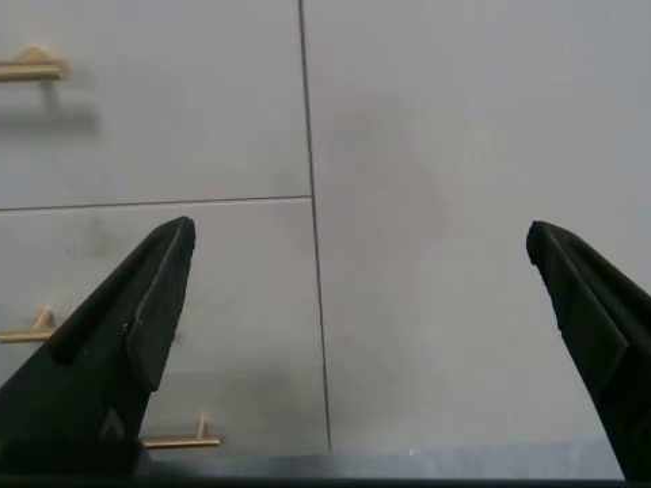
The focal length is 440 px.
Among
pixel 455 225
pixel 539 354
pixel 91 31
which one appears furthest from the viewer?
pixel 539 354

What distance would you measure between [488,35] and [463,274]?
19.7 cm

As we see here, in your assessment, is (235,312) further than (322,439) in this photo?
No

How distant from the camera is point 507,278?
1.270ft

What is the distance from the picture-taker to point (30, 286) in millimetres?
400

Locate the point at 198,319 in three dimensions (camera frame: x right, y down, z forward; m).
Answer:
(-0.119, 0.071, 0.418)

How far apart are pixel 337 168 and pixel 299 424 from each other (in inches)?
15.06

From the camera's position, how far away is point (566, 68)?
10.62 inches

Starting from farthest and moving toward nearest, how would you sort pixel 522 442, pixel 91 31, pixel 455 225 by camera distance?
pixel 522 442
pixel 455 225
pixel 91 31

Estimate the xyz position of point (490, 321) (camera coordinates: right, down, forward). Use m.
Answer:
(0.159, 0.075, 0.424)

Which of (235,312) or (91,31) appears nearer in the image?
(91,31)

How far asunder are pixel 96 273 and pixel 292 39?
10.54 inches

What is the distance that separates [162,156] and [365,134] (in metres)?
0.145

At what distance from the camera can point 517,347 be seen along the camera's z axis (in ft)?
1.501

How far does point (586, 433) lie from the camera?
67.1 centimetres

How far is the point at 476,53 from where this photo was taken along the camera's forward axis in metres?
0.265

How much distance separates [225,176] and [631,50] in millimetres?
275

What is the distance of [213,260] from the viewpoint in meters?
0.372

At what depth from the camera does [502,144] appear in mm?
303

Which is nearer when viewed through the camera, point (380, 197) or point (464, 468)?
point (380, 197)

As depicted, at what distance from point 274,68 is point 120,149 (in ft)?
0.415

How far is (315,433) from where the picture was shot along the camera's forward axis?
1.922ft

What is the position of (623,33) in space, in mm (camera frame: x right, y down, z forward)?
(176, -125, 256)
